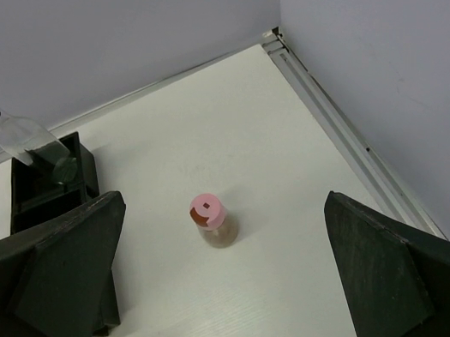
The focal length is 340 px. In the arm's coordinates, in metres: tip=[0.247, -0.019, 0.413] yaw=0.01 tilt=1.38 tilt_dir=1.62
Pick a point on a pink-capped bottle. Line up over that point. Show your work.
Pink-capped bottle: at (209, 217)
Spot straight below the gripper: (277, 301)
Offset right in the image ≈ -0.082 m
Offset up in the image ≈ 0.101 m
Image right, in the arm's axes = (cos(yaw), sin(yaw)) = (cos(0.01), sin(0.01)) = (1.000, 0.010)
Image up, in the arm's axes = (-sin(yaw), cos(yaw)) = (-0.010, 1.000)
Move = offset right × image right + offset up × image up = -0.082 × (1.000, 0.010) + 0.101 × (-0.010, 1.000) = (-0.083, 0.100) m
New position = tip + move = (0.247, -0.019) + (-0.083, 0.100) = (0.164, 0.081) m
Length of the move = √((-0.083)² + 0.100²) = 0.130 m
Lined up before moving (within 0.02 m)? 0.130 ≥ 0.02, so no
